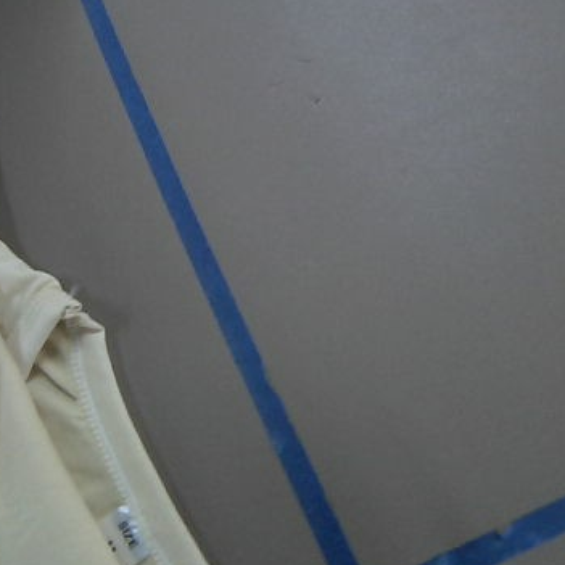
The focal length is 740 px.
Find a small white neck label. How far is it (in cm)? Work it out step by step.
Position in the image: (121, 530)
Edge pixels: (112, 512), (138, 564)
Size in the image = sqrt((138 - 112)**2 + (564 - 512)**2) = 58 px
Real size ~ 2.1 cm
Distance from the camera = focal length * real size / size in the image = 740 * 2.1 / 58 = 26.8 cm
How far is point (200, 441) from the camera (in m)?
0.281
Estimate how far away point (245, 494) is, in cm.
27.1
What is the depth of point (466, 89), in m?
0.314
